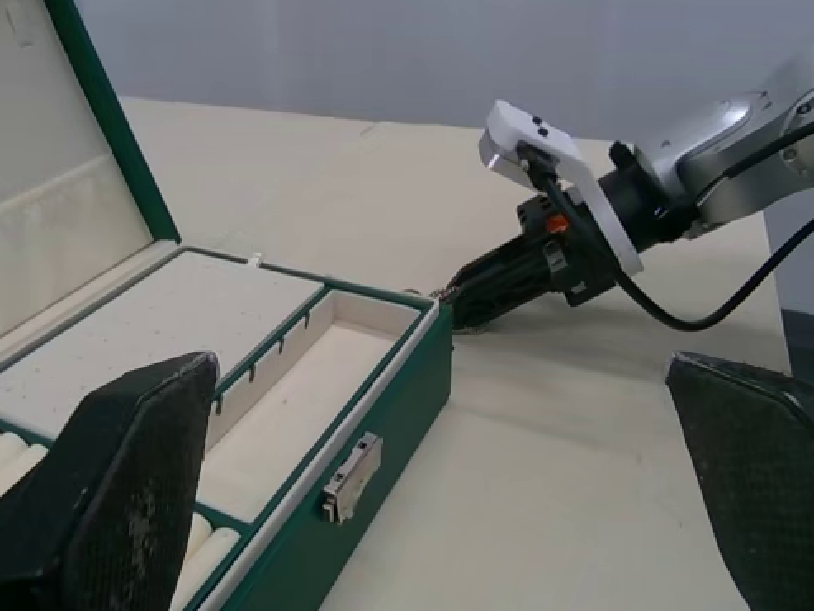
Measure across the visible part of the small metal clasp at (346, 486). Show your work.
Real span ~ 3.3 cm
Edge pixels: (328, 519), (375, 435)
Span in pixels = sqrt((375 - 328)**2 + (519 - 435)**2) = 96 px
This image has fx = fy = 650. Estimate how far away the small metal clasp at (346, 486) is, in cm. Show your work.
Depth = focal length * real span / span in pixels = 650 * 3.3 / 96 = 22.3 cm
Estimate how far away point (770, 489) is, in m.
0.076
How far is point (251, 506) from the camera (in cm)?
21.9
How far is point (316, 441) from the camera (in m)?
0.229
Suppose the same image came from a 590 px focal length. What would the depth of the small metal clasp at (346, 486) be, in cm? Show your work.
Depth = focal length * real span / span in pixels = 590 * 3.3 / 96 = 20.3 cm
